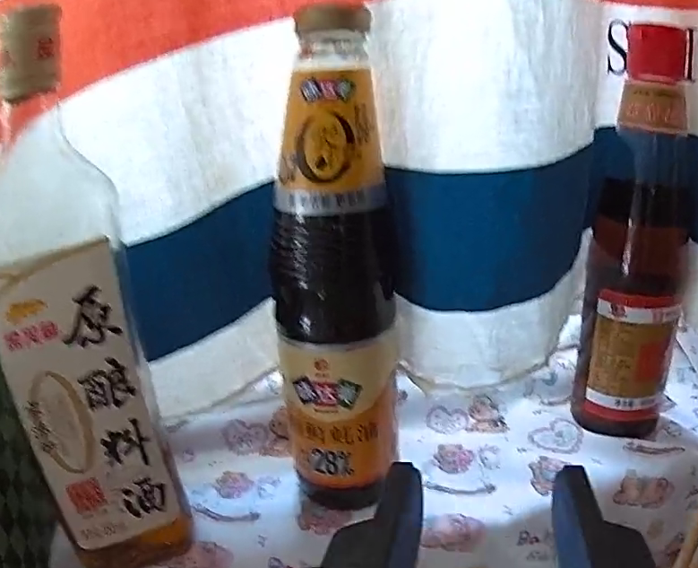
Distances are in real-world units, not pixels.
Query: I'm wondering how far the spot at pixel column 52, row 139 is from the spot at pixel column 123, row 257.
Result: 5.8 centimeters
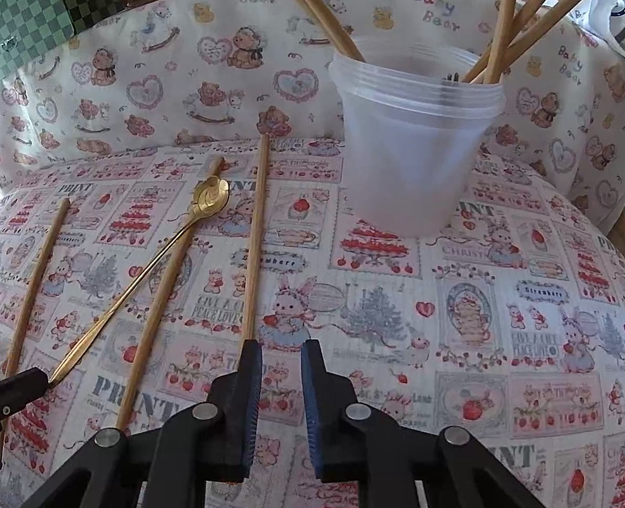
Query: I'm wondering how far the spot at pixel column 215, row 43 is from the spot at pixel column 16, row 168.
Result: 34.1 centimeters
